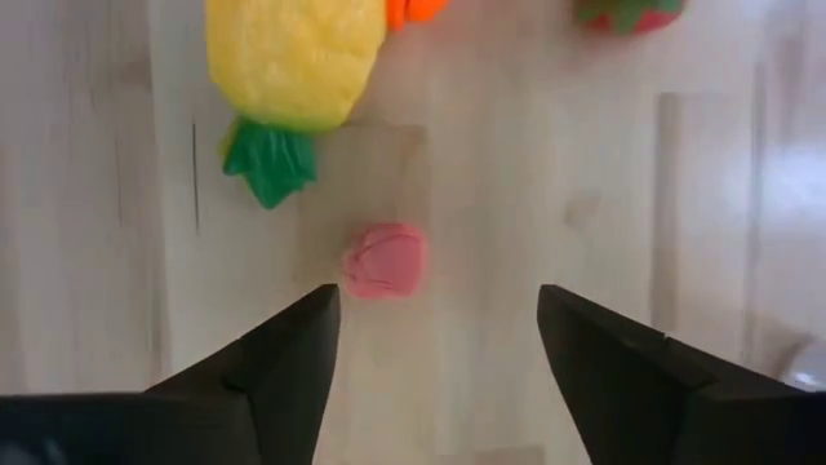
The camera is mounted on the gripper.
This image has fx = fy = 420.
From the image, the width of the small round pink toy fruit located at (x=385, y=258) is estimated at 2.8 centimeters.
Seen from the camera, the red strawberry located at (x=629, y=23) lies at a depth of 13.0 centimeters.
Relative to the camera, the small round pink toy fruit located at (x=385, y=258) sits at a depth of 13.9 centimeters.
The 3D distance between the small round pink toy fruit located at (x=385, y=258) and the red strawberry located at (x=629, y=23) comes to 10.7 centimeters.
